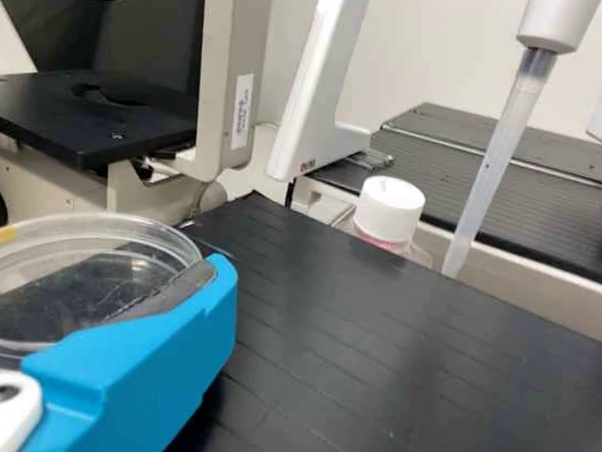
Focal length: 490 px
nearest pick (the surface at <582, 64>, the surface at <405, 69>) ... The surface at <582, 64>
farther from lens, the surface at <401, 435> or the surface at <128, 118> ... The surface at <128, 118>
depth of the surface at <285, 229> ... 288 millimeters
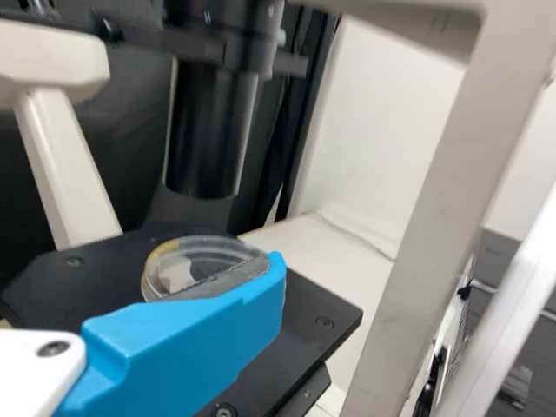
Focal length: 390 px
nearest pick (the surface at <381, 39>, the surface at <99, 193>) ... The surface at <99, 193>
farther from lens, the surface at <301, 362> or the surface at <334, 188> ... The surface at <334, 188>
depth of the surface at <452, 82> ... 879 millimeters
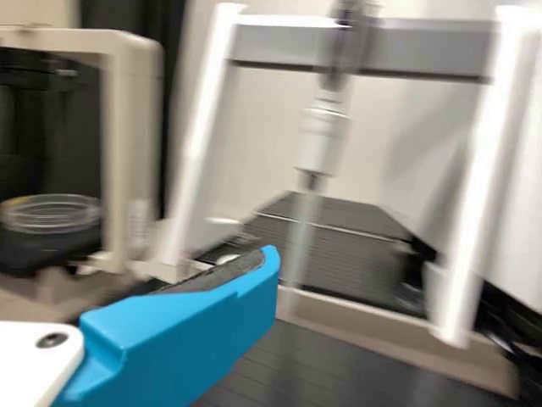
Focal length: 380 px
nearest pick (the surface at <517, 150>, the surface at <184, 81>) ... The surface at <517, 150>
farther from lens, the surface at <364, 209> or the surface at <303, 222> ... The surface at <364, 209>
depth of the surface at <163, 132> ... 1261 millimeters
